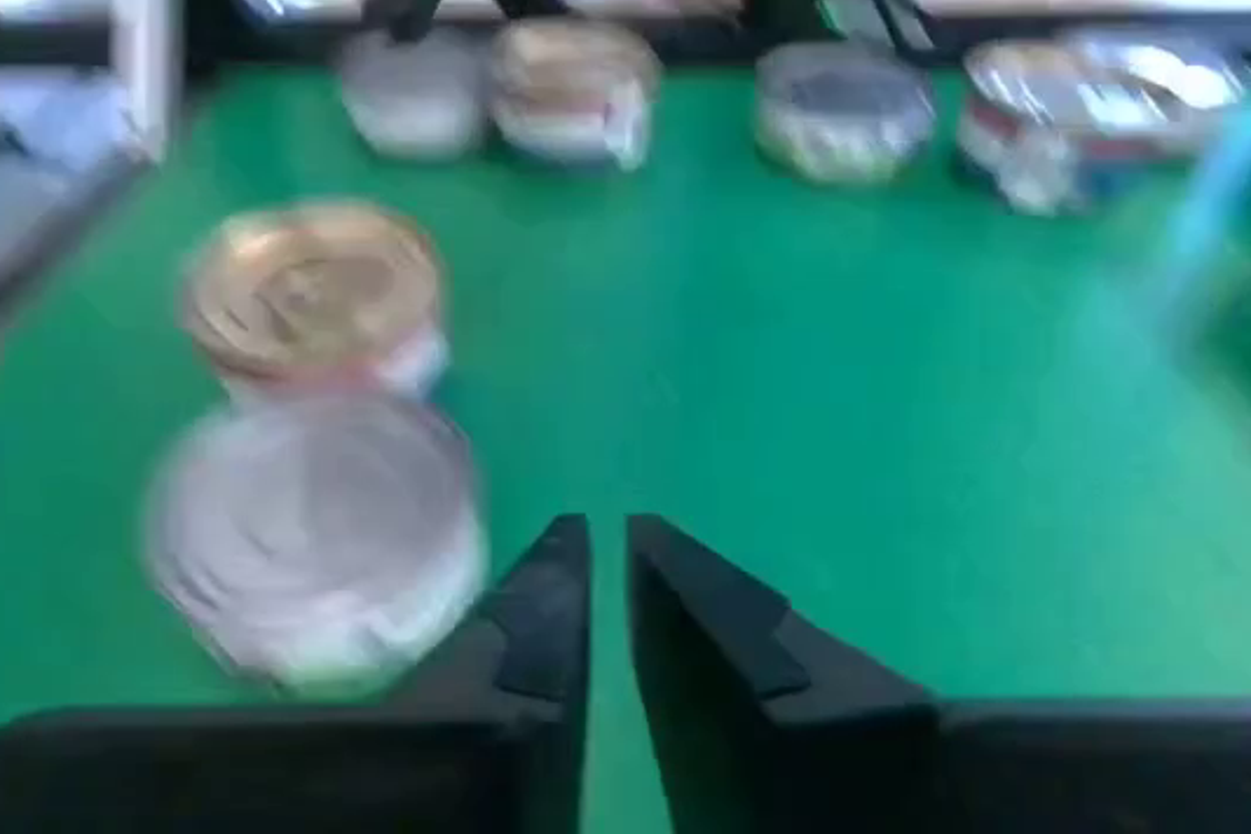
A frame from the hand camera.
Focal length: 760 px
Were the silver-lidded tin at pixel column 844, row 122 exchanged with an item placed at the very middle of the picture, in which direction, right or left, would the item be carried?
A. left
B. right
-> B.
In a horizontally flipped print of this photo, which half, right or left, should you tell a friend to check for the gold-lidded tin at pixel column 312, row 284?
A. right
B. left
-> A.
